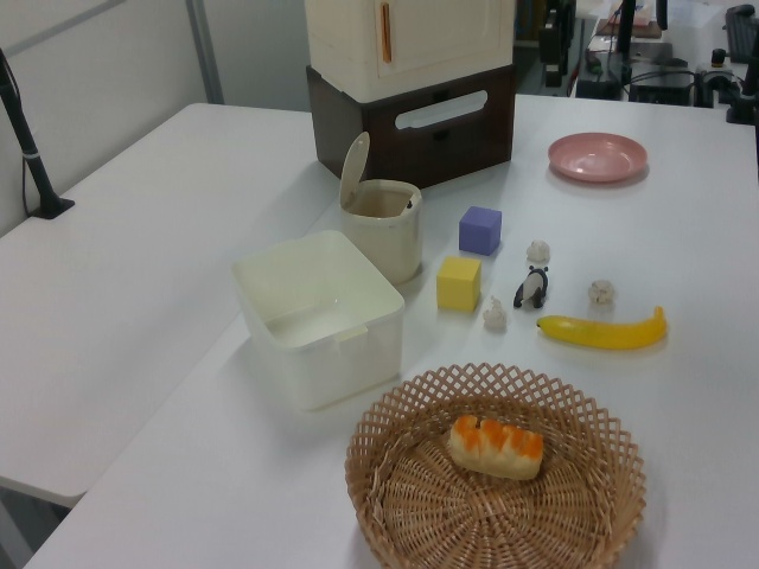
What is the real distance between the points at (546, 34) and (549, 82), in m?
0.085
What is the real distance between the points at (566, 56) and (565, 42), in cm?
6.2
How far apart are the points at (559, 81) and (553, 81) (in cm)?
0.9
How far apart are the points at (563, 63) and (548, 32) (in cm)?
11.4
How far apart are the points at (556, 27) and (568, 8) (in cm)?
7.2
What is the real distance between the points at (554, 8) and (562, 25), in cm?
3.0
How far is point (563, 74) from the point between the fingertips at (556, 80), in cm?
2.2
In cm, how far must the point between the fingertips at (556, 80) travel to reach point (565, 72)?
2.2
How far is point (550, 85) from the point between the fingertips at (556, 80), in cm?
2.6
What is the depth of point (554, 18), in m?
0.966
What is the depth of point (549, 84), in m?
1.039
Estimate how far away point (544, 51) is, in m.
0.993
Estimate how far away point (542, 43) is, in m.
0.977
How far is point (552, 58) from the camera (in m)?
0.996
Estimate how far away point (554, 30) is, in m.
0.956
